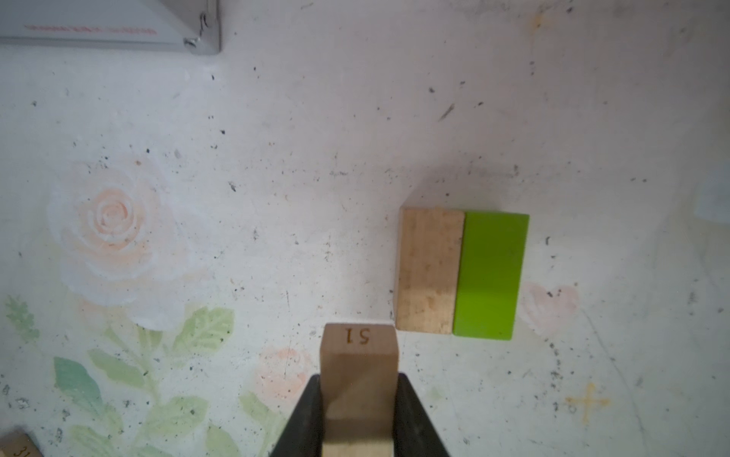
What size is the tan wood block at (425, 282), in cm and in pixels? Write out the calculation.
Real span ~ 5.9 cm
Endpoints: (421, 331), (433, 208)
Apparent span = sqrt((433 - 421)**2 + (331 - 208)**2) = 124 px
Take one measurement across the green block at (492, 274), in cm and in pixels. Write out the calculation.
Real span ~ 2.9 cm
Endpoints: (459, 271), (519, 278)
Apparent span = sqrt((519 - 459)**2 + (278 - 271)**2) = 60 px
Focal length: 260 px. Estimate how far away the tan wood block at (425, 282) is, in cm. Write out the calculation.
Depth = focal length * real span / apparent span = 260 * 5.9 / 124 = 12.4 cm
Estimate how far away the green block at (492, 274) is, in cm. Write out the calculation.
Depth = focal length * real span / apparent span = 260 * 2.9 / 60 = 12.6 cm
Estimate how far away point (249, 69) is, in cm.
14.8
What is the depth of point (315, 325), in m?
0.170
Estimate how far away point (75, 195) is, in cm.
17.0
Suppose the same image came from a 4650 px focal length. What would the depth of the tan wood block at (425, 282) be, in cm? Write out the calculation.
Depth = focal length * real span / apparent span = 4650 * 5.9 / 124 = 221.2 cm
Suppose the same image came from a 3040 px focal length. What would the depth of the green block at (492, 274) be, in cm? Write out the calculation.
Depth = focal length * real span / apparent span = 3040 * 2.9 / 60 = 146.9 cm
